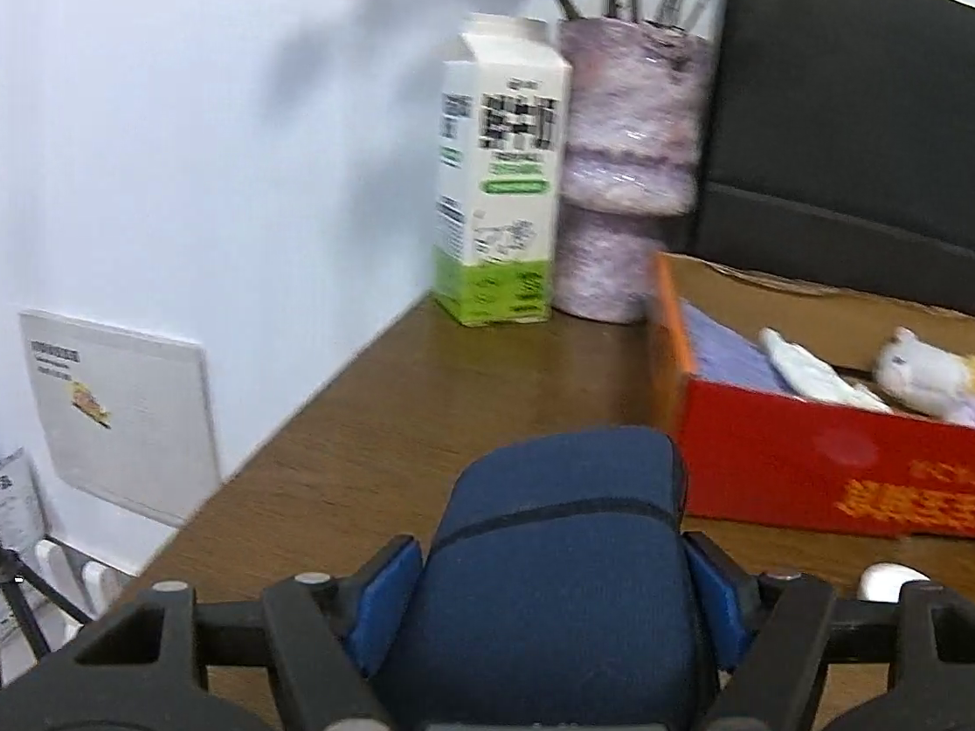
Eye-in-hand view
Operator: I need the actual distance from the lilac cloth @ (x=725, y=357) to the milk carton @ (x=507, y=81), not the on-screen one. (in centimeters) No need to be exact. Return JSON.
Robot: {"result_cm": 24}
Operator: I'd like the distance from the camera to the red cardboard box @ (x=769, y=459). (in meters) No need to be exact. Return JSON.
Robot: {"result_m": 0.28}
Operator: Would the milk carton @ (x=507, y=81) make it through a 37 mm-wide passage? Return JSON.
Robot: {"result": false}
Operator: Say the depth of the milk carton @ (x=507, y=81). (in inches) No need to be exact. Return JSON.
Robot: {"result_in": 16}
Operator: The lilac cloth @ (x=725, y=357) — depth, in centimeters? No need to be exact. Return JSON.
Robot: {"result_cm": 36}
